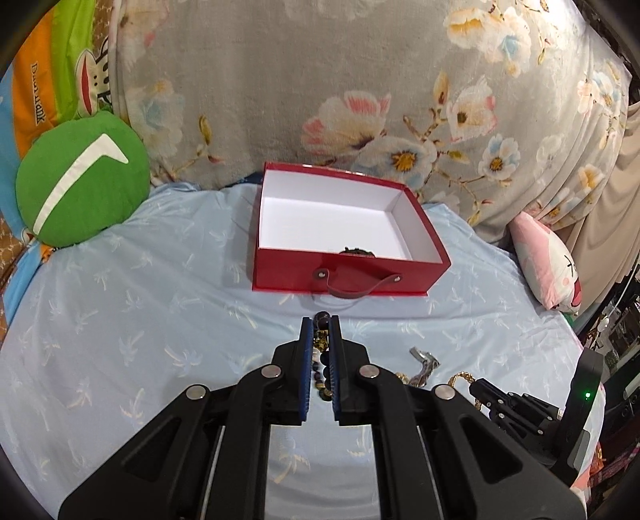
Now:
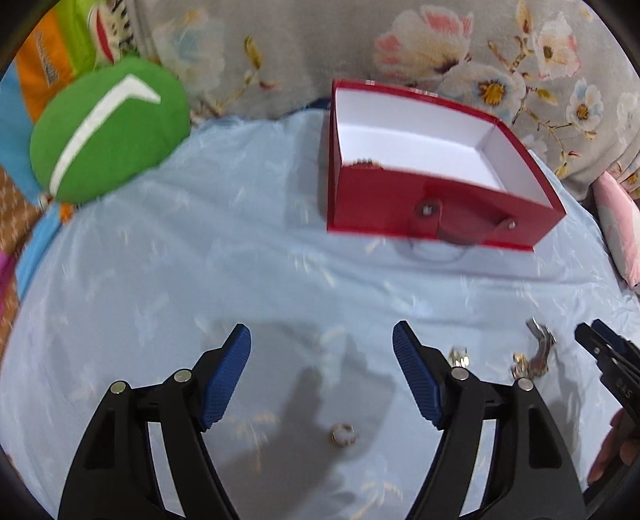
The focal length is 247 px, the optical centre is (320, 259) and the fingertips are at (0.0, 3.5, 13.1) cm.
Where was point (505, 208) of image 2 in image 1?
[390, 268]
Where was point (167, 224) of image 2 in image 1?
[136, 276]
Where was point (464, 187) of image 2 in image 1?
[352, 257]
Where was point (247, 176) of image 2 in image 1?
[195, 242]
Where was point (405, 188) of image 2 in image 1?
[302, 262]
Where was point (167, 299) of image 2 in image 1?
[142, 334]
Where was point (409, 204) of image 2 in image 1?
[309, 271]
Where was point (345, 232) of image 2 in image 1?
[264, 290]
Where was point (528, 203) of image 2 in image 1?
[411, 262]
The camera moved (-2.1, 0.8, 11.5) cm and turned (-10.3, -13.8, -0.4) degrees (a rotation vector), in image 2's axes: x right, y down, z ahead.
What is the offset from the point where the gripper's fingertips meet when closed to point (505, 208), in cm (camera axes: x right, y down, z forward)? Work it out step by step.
Same point in image 1: (390, 268)
Lens distortion: too large to triangulate
Estimated depth ≈ 21.5 cm
Right of the camera ≈ 20.9 cm
Down from the camera ≈ -5.8 cm
From the fingertips = (right, down, depth) − fingertips = (20.9, -5.8, 21.5) − (0.0, 3.5, 13.1) = (20.9, -9.3, 8.4) cm
Between the fingers? no
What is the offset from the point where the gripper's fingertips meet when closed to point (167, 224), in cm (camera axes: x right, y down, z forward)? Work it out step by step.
Same point in image 1: (136, 276)
Lens distortion: too large to triangulate
Estimated depth ≈ 26.0 cm
Right of the camera ≈ -18.8 cm
Down from the camera ≈ -4.3 cm
From the fingertips = (right, down, depth) − fingertips = (-18.8, -4.3, 26.0) − (0.0, 3.5, 13.1) = (-18.8, -7.8, 12.9) cm
Between the fingers? no
